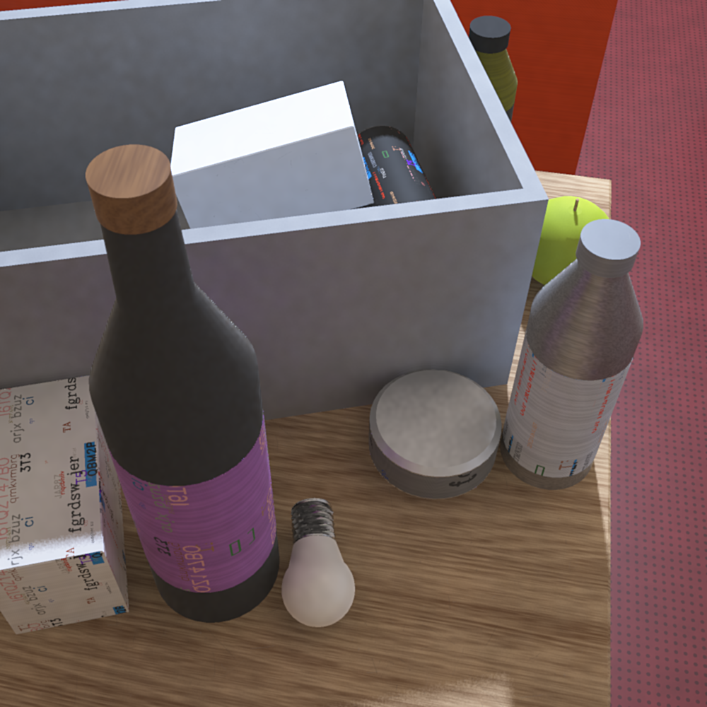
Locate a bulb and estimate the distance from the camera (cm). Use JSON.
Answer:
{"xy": [316, 568], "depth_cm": 51.0}

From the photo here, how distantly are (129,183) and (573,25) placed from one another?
0.86 m

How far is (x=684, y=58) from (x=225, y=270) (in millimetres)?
2249

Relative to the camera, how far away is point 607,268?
46.1 centimetres

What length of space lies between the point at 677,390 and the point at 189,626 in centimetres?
136.7

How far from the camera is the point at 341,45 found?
700 mm

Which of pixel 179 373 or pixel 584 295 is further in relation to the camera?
pixel 584 295

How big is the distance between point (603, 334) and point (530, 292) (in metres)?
0.23

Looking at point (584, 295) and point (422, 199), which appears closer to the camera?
point (584, 295)

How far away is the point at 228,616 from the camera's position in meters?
0.53

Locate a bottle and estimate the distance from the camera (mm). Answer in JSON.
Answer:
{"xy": [574, 360], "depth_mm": 495}

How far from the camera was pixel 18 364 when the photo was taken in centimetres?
53.8

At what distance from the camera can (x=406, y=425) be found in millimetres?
581

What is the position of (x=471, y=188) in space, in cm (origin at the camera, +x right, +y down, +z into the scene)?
(8.1, -11.3, 62.9)

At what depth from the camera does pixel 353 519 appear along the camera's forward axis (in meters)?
0.58

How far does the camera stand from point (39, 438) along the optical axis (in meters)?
0.52

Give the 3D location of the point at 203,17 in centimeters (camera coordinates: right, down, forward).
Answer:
(-10.9, -24.3, 66.1)

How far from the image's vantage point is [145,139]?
28.76 inches
